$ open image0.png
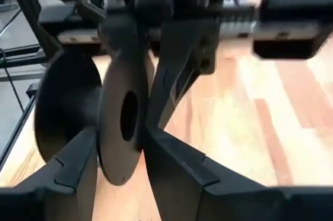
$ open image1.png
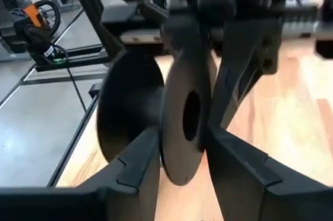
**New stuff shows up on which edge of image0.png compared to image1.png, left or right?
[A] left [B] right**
[B] right

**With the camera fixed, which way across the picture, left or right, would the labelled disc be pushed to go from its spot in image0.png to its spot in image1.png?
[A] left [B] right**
[B] right

